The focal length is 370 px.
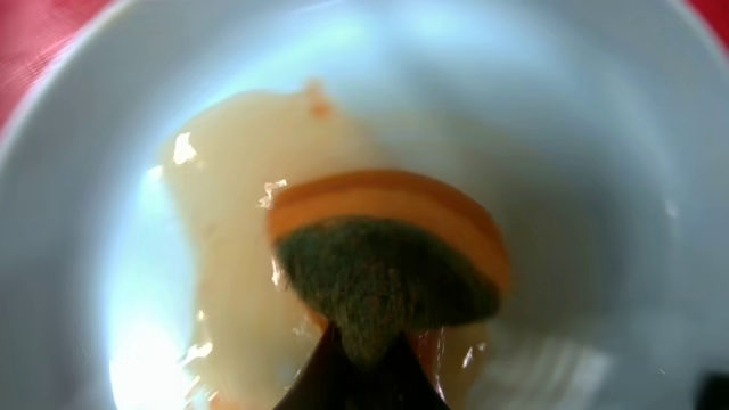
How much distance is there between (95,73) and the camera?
0.273ft

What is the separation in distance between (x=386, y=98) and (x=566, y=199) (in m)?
0.060

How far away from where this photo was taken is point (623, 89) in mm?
104

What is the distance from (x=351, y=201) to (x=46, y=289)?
78mm

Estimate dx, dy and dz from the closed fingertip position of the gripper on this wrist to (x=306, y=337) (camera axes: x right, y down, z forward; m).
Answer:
(-0.015, 0.002, 0.005)

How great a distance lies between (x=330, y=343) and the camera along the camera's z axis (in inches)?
3.01

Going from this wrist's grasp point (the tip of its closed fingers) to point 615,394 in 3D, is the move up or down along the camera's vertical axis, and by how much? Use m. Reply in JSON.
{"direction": "down", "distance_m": 0.025}

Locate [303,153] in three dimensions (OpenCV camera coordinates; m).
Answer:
(-0.016, -0.014, 0.097)

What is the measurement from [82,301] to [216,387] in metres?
0.041

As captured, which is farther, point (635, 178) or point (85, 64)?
point (635, 178)

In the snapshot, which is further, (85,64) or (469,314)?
(469,314)

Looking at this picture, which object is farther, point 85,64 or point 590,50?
point 590,50

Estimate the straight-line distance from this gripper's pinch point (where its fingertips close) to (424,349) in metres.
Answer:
0.021

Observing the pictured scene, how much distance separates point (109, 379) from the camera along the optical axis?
95mm

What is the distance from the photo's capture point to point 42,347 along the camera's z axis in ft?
0.294

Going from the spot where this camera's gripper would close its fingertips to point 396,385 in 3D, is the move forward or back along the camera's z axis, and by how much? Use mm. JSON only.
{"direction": "back", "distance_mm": 33}

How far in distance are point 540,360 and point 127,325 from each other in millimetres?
119

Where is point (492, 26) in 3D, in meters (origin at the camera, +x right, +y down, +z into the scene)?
(0.034, -0.047, 0.097)

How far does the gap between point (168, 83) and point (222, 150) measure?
0.020m

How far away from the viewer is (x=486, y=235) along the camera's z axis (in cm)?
10.6

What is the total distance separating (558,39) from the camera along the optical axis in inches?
4.00

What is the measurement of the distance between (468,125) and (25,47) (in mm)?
105

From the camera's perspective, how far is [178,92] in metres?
0.089

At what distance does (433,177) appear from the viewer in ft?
0.335

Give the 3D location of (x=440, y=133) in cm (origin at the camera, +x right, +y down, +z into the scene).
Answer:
(2.1, -2.0, 10.1)
